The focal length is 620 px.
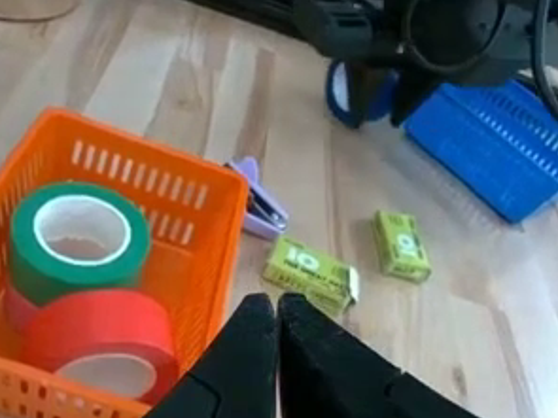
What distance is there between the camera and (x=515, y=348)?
39.4 cm

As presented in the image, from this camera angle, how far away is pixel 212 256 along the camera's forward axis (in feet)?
1.028

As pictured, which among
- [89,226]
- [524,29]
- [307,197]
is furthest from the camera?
[307,197]

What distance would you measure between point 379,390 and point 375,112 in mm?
469

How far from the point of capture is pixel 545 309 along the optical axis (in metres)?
0.438

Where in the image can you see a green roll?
(78, 237)

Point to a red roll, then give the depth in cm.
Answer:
[116,341], 21.8 cm

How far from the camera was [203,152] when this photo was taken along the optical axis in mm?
425

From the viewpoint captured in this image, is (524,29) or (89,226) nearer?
(89,226)

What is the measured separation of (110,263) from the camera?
25.7cm

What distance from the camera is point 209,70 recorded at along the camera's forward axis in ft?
1.669

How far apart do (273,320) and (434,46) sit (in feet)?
1.109

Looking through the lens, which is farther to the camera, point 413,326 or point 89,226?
point 413,326

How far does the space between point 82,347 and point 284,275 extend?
0.512 ft

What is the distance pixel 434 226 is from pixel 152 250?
0.723ft

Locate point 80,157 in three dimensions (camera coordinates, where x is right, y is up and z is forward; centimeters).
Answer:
(-10.5, 2.7, 32.0)

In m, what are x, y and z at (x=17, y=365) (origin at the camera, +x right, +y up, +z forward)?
(-0.091, -0.054, 0.205)

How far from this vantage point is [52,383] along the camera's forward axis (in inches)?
8.12

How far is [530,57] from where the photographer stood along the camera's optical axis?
349mm
